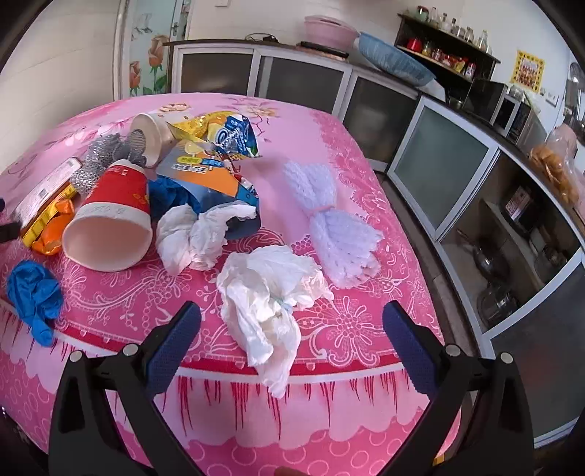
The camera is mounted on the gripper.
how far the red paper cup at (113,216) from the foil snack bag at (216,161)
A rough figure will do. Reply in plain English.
3 inches
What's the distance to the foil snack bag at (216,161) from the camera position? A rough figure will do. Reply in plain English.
Maybe 6 inches.
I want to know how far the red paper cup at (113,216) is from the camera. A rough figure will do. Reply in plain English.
Its depth is about 5 inches.
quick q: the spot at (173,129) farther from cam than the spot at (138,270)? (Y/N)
Y
